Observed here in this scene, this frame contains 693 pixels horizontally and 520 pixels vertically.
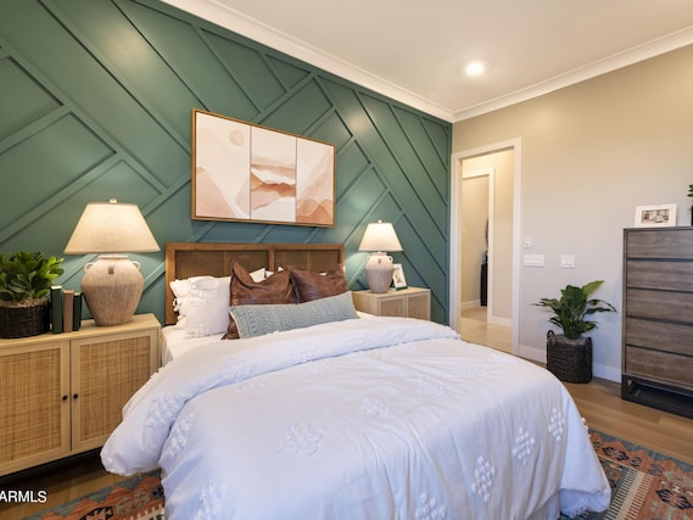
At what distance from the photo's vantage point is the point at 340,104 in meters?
3.28

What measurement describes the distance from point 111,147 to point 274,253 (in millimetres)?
1268

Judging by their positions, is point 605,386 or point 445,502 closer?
point 445,502

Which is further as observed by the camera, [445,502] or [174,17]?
[174,17]

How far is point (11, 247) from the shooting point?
6.22 ft

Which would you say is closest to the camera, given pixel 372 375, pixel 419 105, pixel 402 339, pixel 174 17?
pixel 372 375

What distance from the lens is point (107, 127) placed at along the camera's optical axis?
2.15m

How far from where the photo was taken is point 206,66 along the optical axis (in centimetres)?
250

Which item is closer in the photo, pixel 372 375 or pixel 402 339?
pixel 372 375

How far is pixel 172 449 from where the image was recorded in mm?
1148

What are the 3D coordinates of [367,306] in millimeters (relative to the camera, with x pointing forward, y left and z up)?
(3170, -193, -424)

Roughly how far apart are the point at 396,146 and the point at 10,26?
3016mm

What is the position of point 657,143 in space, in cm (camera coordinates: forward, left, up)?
(286, -260, 98)

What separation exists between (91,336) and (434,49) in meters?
3.18

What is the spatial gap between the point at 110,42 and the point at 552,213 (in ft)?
12.8

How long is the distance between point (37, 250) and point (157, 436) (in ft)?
4.79

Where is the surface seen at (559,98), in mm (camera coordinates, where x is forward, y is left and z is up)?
(3429, -2132, 1617)

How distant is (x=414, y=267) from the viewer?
13.0ft

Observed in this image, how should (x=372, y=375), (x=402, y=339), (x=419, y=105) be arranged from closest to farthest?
(x=372, y=375)
(x=402, y=339)
(x=419, y=105)

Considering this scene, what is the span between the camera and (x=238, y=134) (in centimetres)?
262

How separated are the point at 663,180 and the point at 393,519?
11.2 feet

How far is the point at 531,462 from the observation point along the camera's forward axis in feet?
4.19

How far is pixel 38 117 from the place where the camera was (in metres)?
1.95
